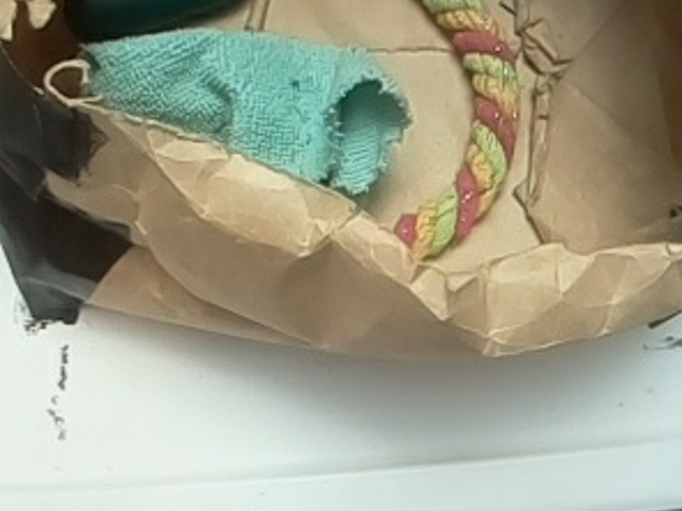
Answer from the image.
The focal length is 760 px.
cloth pixel ... 252,95
the spot at 203,60 depth ... 10.2 inches.
the spot at 485,429 camera depth ... 11.2 inches.
